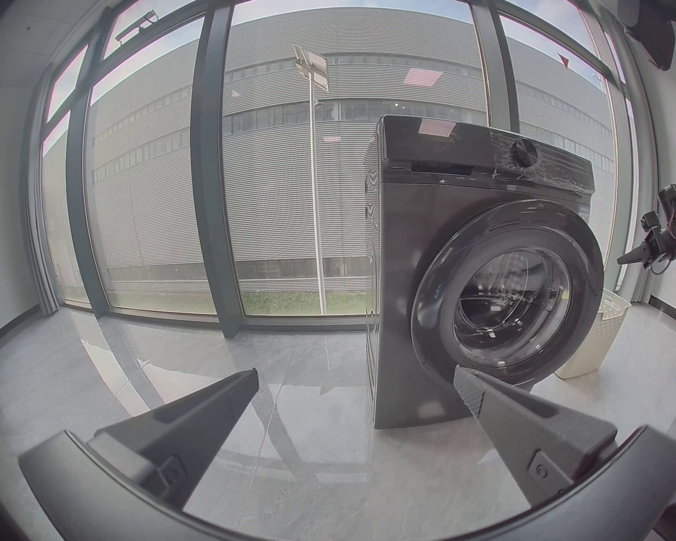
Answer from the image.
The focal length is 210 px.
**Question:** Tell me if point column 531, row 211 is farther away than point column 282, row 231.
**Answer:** No.

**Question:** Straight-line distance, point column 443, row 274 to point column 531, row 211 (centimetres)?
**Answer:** Approximately 25.2cm.

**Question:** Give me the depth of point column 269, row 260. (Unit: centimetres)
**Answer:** It's 108.4cm away.

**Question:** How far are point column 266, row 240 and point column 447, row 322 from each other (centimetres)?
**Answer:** approx 92.4cm

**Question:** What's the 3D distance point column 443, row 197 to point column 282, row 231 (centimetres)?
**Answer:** Somewhere around 84.1cm.

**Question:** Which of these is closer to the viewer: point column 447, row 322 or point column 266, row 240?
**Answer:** Point column 447, row 322, it seems.

